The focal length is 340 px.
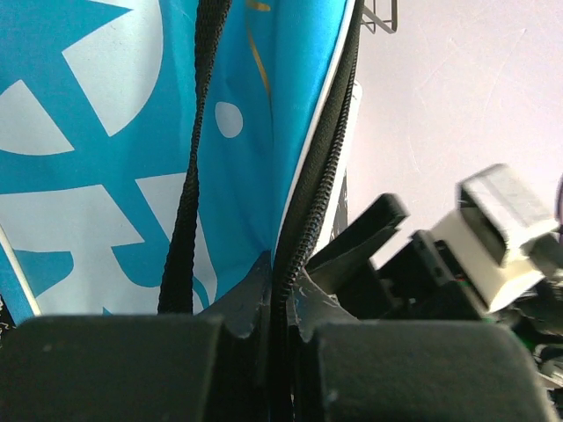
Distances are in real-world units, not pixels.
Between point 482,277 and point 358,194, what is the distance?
65.6 centimetres

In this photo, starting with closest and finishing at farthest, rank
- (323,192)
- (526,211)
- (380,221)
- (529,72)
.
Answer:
(323,192) → (526,211) → (380,221) → (529,72)

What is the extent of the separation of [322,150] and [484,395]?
8.9 cm

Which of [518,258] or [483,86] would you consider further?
[483,86]

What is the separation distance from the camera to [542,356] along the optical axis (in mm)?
260

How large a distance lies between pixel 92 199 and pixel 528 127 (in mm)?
771

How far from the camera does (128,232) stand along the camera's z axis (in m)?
0.215

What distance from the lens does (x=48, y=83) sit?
183 mm

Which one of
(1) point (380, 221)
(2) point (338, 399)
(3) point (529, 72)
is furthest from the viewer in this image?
(3) point (529, 72)

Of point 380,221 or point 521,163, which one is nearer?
point 380,221

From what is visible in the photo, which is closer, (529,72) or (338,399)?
(338,399)

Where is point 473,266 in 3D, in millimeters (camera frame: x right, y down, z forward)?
(108, 30, 193)

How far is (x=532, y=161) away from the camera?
2.223ft

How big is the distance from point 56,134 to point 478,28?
2.509ft

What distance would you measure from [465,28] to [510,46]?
0.295 ft

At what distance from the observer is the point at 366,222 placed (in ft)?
0.752

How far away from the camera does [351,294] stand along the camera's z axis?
26.3cm

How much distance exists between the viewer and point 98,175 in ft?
0.669

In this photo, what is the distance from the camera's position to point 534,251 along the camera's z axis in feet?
0.534

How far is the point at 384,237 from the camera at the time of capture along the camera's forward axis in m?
0.229

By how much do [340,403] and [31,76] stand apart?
0.725ft

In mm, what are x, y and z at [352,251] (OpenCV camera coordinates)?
(46, 25, 229)

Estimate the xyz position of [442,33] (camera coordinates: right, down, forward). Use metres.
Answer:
(0.324, -0.367, 0.690)
